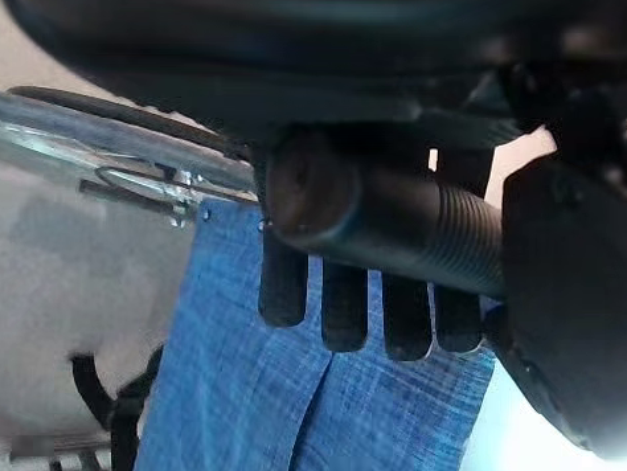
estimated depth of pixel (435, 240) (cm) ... 7
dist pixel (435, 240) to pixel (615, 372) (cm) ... 4
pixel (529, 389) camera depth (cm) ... 8
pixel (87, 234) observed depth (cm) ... 72
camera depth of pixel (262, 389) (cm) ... 28
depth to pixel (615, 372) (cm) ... 5
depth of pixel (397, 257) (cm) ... 7
